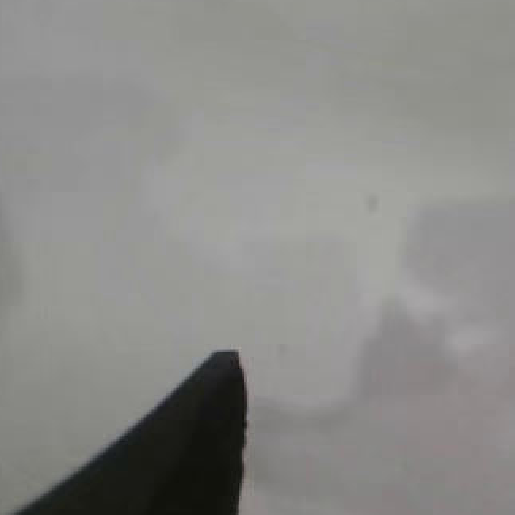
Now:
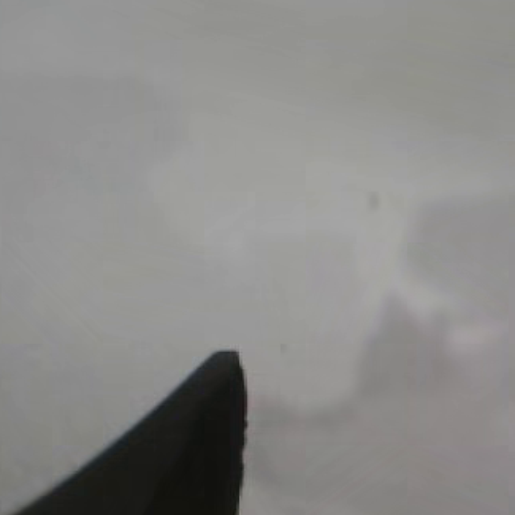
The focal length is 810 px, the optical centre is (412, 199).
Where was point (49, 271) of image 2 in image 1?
[48, 274]
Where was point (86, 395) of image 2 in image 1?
[85, 398]
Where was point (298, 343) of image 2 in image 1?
[297, 345]
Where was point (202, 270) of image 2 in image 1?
[200, 273]
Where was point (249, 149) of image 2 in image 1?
[247, 152]
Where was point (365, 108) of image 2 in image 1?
[363, 110]
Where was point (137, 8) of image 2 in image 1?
[134, 11]
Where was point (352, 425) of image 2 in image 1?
[351, 428]
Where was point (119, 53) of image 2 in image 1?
[117, 56]
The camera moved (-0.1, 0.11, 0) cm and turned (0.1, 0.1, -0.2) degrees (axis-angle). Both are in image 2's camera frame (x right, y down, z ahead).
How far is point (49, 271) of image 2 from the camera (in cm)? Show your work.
Same point in image 1: (48, 274)
Lens distortion: small
Without the rotation = (48, 274) rotated by (-0.1, -0.1, 0.2) degrees = (46, 274)
Disparity in x = 46 - 49 = -3 px, too small to triangulate
Depth by eye: about 25.6 cm
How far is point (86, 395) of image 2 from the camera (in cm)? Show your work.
Same point in image 1: (85, 398)
Lens distortion: small
Without the rotation = (85, 398) rotated by (-0.1, -0.1, 0.2) degrees = (83, 398)
Disparity in x = 83 - 86 = -3 px, too small to triangulate
Depth by eye: about 24.6 cm
